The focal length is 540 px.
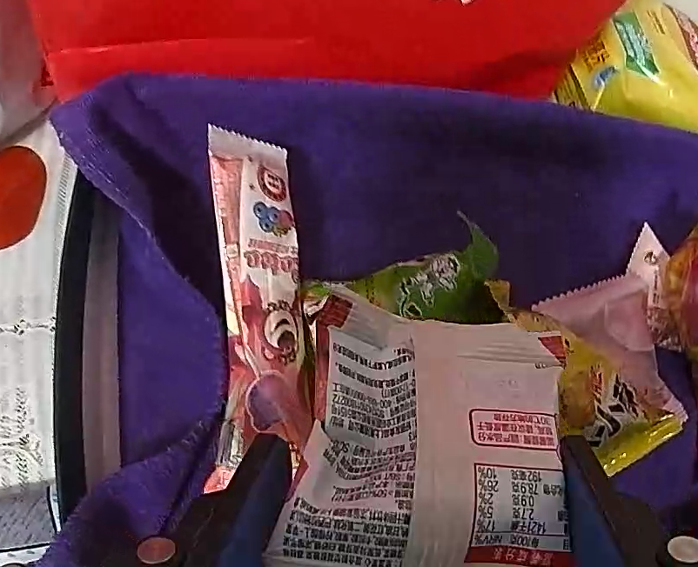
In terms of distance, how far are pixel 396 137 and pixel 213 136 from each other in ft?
0.264

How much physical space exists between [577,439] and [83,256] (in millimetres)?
156

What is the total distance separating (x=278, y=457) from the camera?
106 mm

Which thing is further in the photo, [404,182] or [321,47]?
[404,182]

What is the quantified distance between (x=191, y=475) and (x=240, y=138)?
109 millimetres

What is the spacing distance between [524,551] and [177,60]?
0.190m

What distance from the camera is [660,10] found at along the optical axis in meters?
0.265

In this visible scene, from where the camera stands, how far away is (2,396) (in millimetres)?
160

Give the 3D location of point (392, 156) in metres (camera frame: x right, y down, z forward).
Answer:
(0.017, -0.052, 0.216)

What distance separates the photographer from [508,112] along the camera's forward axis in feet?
0.699

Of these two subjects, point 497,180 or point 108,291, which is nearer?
point 108,291

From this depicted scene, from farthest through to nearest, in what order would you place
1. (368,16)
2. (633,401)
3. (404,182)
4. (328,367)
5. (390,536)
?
(404,182) → (368,16) → (633,401) → (328,367) → (390,536)

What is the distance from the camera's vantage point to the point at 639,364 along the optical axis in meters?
0.182

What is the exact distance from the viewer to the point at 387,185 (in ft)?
0.707

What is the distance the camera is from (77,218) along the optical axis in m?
0.161

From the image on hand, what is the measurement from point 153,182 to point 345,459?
0.123 metres

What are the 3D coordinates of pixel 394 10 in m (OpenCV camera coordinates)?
(0.014, -0.099, 0.176)

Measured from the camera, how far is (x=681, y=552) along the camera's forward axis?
6.4 centimetres

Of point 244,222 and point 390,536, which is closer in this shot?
point 390,536

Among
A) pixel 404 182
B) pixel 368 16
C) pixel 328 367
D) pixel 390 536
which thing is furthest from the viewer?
pixel 404 182

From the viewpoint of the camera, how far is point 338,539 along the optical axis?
0.093 metres

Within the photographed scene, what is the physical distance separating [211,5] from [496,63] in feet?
0.381

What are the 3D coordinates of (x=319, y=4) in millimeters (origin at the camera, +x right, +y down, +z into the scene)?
(-13, -98, 171)
